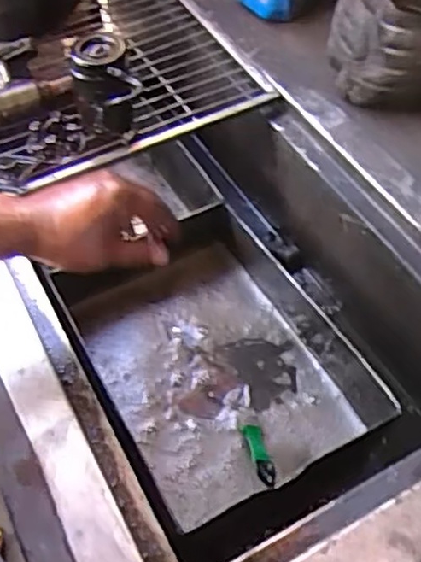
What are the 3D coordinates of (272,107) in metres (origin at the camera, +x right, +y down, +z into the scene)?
(0.085, -0.239, 0.908)

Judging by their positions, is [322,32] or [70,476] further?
[322,32]

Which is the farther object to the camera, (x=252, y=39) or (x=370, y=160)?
(x=252, y=39)

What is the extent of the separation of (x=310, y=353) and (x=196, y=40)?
0.484 meters

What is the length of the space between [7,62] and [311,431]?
1.950ft

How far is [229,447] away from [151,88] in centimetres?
48.8

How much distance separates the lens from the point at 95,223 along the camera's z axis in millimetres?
577

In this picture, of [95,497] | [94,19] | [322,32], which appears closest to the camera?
[95,497]

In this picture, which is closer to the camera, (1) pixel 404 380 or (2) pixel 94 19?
(1) pixel 404 380

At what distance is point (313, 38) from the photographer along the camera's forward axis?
3.059 ft

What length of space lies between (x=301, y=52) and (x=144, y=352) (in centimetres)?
46.9

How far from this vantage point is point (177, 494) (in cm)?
74.9

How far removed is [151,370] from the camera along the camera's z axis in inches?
32.58

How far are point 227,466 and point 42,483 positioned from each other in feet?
0.828

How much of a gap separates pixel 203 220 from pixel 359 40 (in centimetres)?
30.1

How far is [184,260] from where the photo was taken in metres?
0.944

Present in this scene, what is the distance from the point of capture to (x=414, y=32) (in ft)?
2.488

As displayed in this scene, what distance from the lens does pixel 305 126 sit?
2.884 feet

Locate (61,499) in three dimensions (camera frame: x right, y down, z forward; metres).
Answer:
(-0.127, 0.184, 0.573)

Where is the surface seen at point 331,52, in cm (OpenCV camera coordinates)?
(15.8, -29.9, 86.6)

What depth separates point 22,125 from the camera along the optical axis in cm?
83.9

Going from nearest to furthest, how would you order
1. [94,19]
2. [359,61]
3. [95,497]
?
[95,497] → [359,61] → [94,19]

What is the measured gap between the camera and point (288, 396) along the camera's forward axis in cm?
82.3
